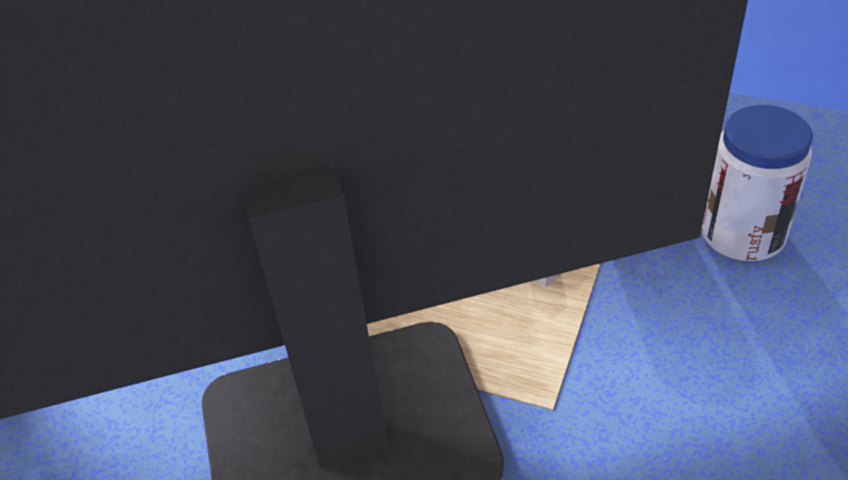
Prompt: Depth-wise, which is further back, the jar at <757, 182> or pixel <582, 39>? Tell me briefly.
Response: For the jar at <757, 182> versus pixel <582, 39>, the deeper object is the jar at <757, 182>.

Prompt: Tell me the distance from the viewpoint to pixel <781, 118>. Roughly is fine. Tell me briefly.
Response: Pixel <781, 118> is at a depth of 793 mm.

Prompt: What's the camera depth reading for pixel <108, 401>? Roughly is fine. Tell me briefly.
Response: The estimated depth of pixel <108, 401> from the camera is 794 mm.

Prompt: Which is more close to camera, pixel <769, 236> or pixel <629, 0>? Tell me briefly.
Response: Pixel <769, 236> and pixel <629, 0> differ in depth, and the closer of them is pixel <629, 0>.

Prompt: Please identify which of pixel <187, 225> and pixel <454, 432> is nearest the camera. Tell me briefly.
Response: Pixel <187, 225> and pixel <454, 432> differ in depth, and the closer of them is pixel <187, 225>.

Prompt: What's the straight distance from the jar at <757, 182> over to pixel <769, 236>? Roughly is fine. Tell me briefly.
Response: Measured point to point, the jar at <757, 182> and pixel <769, 236> are 68 mm apart.

